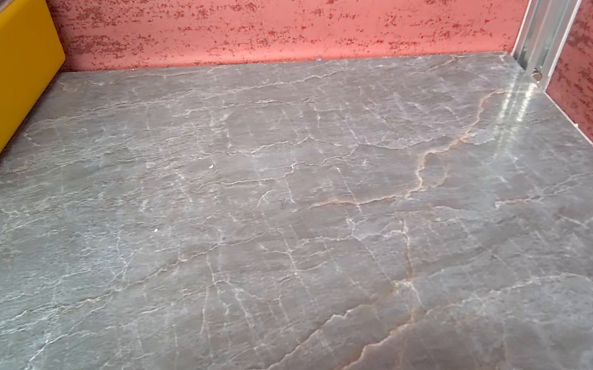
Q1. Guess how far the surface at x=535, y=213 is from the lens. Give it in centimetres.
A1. Roughly 27.4 cm from the viewpoint.

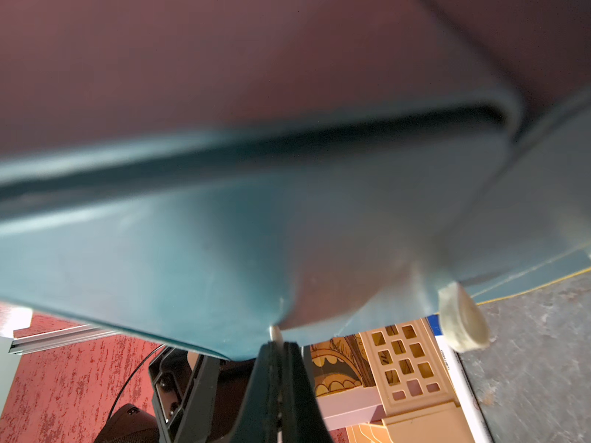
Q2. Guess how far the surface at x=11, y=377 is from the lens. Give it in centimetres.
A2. Roughly 62.0 cm from the viewpoint.

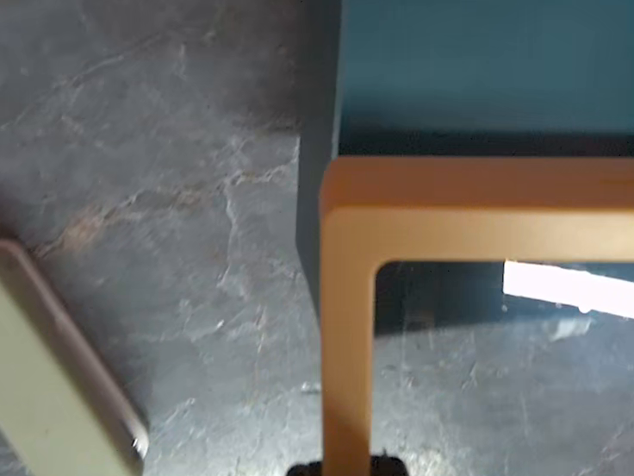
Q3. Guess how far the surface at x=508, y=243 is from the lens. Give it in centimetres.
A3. Roughly 7.3 cm from the viewpoint.

